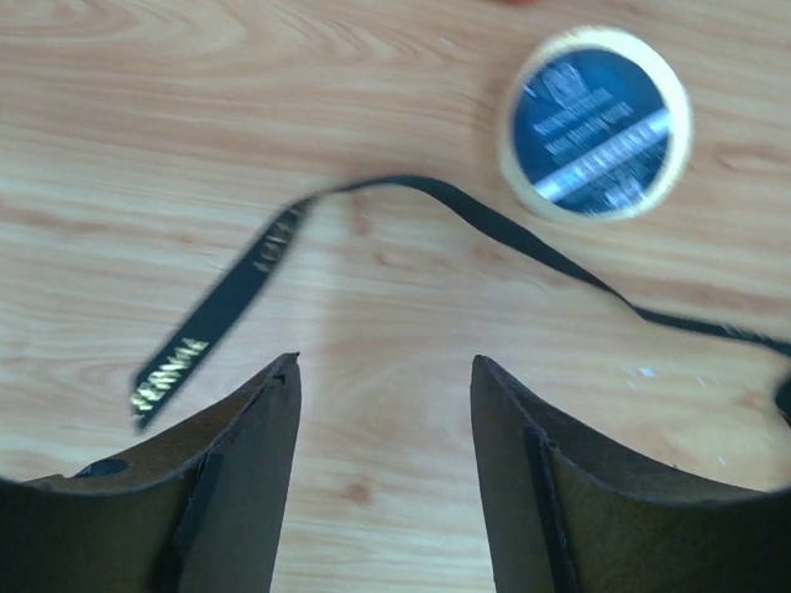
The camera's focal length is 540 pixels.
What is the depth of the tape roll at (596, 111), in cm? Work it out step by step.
True span ≈ 11.1 cm
Edges: (498, 124), (691, 124)
Span in pixels = 691 − 498 = 193 px
Depth = focal length × true span / span in pixels = 540 × 11.1 / 193 = 31.1 cm
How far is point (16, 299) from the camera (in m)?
0.297
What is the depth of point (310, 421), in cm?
31.6
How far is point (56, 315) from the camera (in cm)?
30.0
